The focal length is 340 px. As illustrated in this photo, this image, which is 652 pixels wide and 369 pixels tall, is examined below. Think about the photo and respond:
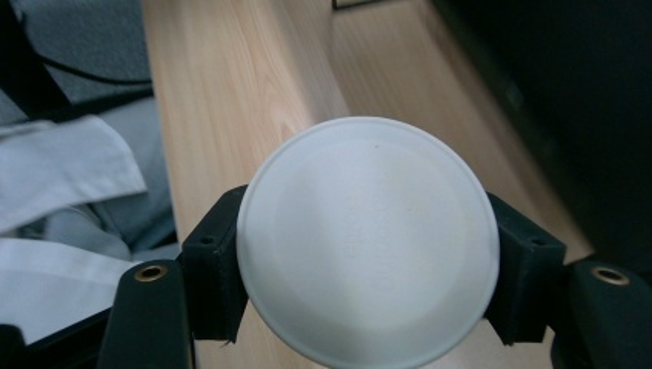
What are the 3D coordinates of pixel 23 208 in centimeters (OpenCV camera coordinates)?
(-37.2, 3.0, 40.9)

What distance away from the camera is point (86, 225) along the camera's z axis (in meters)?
0.429

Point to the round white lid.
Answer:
[368, 239]

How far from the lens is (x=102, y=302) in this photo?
1.255 ft

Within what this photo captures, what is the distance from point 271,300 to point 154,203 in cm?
53.0

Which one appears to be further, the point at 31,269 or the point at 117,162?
the point at 117,162

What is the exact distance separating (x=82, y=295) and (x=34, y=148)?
238mm

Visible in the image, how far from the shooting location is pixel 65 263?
38.1 cm

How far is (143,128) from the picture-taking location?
53.8 cm

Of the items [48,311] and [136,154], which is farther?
[136,154]

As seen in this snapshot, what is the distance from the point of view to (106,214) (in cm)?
49.7

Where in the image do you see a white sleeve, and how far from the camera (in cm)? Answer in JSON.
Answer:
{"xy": [62, 185], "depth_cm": 44.8}

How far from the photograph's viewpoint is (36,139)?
47.5 centimetres

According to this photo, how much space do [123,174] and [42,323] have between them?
225 mm

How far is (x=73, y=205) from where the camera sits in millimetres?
436

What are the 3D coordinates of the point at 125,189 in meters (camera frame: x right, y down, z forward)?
(-0.302, 0.009, 0.501)

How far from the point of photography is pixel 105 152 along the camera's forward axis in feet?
1.659

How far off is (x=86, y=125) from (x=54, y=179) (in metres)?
0.108
